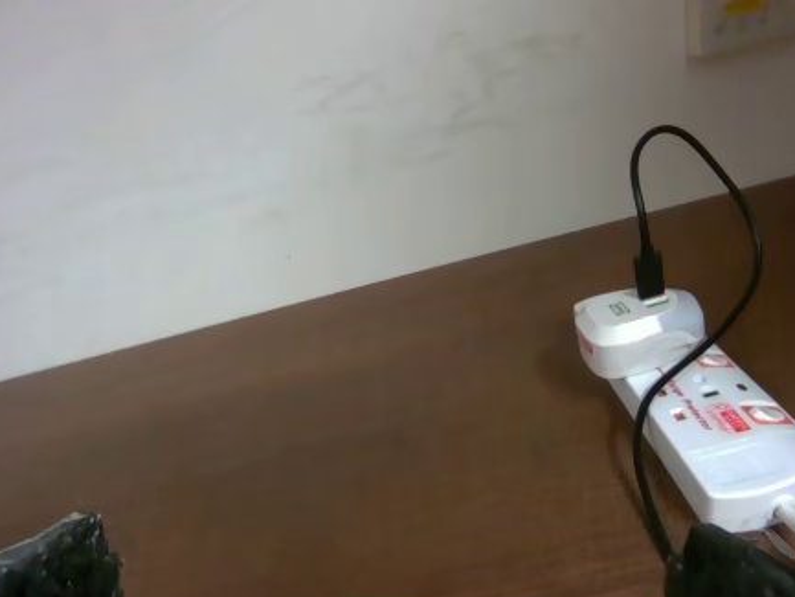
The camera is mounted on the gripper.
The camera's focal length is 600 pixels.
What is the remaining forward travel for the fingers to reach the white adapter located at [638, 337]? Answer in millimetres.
Approximately 241 millimeters.
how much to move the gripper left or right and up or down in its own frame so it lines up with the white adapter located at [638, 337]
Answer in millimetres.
The sideways and vertical offset from the gripper's axis to the white adapter located at [638, 337] is 137 millimeters right and 76 millimeters down.
